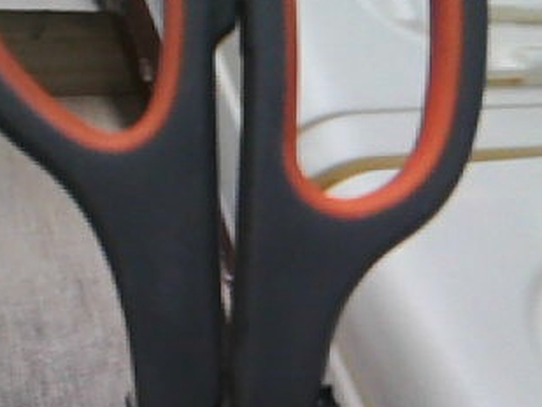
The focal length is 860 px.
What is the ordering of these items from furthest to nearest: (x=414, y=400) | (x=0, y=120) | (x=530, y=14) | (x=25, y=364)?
(x=25, y=364) → (x=530, y=14) → (x=414, y=400) → (x=0, y=120)

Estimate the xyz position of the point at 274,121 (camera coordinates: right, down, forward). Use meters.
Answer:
(0.000, -0.010, 0.108)

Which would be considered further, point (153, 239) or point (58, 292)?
point (58, 292)

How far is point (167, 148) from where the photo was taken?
4.14 inches

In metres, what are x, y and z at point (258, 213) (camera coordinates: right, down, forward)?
(-0.002, 0.001, 0.108)

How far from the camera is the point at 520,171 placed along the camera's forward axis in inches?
8.85

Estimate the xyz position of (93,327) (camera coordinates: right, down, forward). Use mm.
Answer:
(-66, 46, 313)

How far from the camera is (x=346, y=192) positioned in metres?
0.205

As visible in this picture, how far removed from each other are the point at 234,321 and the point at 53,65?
0.917 ft

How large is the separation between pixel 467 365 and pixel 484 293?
0.023 meters

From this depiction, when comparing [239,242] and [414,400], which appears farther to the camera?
[414,400]

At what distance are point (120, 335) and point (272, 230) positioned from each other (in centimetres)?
21.9

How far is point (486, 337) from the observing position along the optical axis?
0.181 meters

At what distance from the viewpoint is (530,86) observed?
251 millimetres

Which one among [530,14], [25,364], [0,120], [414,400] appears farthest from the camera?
[25,364]

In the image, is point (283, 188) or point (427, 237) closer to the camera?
point (283, 188)

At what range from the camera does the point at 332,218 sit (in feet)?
0.357

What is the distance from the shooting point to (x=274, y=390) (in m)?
0.108

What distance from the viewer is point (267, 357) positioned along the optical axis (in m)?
0.107

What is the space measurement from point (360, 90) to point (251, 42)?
0.115 metres

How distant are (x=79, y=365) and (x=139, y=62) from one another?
0.109 metres

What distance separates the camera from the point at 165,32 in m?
0.108
